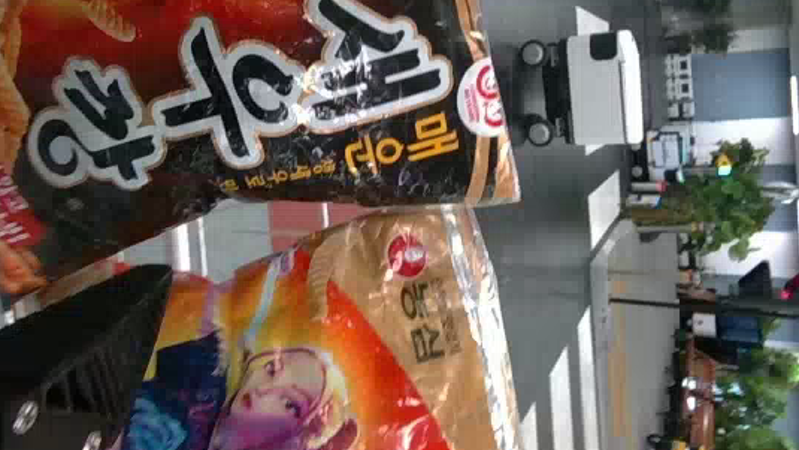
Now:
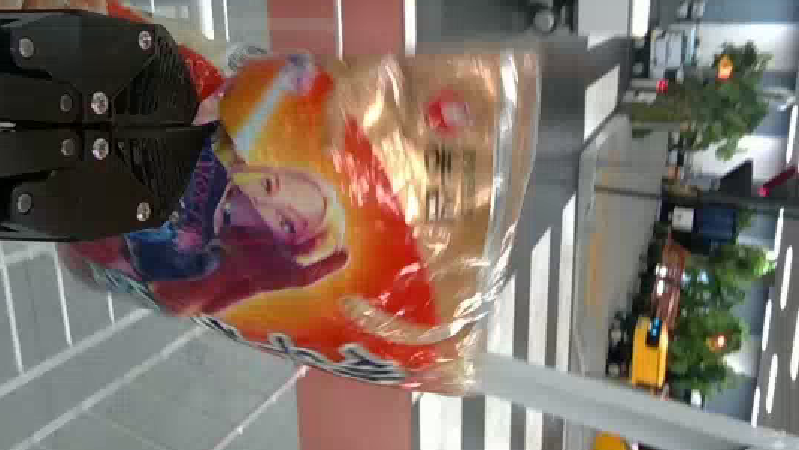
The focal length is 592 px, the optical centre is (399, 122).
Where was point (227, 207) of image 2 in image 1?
moved
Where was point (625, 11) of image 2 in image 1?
[618, 117]
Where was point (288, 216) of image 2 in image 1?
moved
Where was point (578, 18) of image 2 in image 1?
[573, 128]
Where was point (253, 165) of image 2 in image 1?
moved
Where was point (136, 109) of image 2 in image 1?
moved
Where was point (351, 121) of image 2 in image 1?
moved
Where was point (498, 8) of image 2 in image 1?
hidden
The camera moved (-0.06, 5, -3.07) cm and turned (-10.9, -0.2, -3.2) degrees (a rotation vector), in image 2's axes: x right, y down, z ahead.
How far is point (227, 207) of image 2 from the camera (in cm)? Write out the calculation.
In image 1: it moved, so can't triangulate
Depth by eye ≈ 17.6 cm
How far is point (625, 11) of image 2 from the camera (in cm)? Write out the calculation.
In image 1: (618, 117)
Lens distortion: small
With the camera's turn undone = (618, 117) rotated by (10.9, 0.2, 3.2) degrees = (627, 15)
Parallax in y = 15 - 11 = 4 px, too small to triangulate
Depth by eye ≈ 369.7 cm
